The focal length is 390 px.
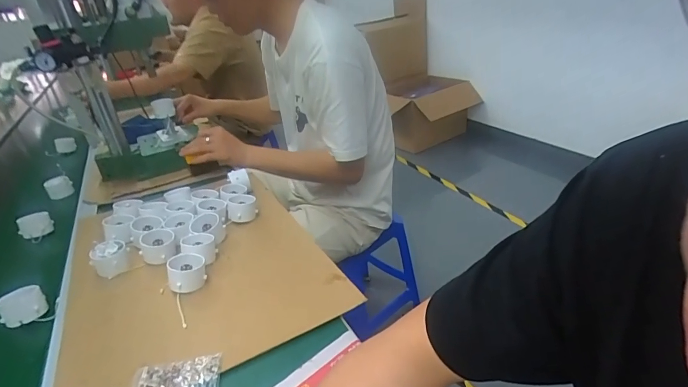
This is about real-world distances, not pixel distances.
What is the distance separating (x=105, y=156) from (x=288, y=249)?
2.048 feet

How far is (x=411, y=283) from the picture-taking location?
4.383 ft

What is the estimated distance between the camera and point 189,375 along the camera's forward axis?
0.43 m

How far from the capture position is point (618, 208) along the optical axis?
9.21 inches

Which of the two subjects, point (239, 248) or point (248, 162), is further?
point (248, 162)

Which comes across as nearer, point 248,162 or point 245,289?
point 245,289

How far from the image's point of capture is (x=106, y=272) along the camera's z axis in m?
0.60

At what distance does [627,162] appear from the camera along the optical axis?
242mm

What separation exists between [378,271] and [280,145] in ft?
3.45

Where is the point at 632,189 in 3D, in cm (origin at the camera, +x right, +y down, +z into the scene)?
(17.0, -0.2, 23.1)

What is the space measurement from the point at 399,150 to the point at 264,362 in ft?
6.83

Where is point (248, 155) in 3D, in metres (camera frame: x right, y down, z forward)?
(-0.229, -0.089, 0.935)

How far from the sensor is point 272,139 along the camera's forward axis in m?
2.19

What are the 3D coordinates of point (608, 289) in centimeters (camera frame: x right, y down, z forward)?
(16.3, 5.9, 24.1)

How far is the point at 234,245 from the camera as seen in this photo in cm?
64.6

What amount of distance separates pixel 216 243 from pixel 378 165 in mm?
521

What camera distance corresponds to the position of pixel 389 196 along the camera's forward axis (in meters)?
1.10

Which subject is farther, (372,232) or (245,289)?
(372,232)

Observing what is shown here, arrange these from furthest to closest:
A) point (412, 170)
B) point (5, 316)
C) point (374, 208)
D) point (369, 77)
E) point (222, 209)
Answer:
point (412, 170), point (374, 208), point (369, 77), point (222, 209), point (5, 316)

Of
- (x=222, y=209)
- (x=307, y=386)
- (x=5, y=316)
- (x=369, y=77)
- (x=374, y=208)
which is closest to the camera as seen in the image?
(x=307, y=386)

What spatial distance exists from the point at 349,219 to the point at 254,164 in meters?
0.29

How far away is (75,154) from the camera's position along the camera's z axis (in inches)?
48.35

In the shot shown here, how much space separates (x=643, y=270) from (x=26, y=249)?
35.87 inches
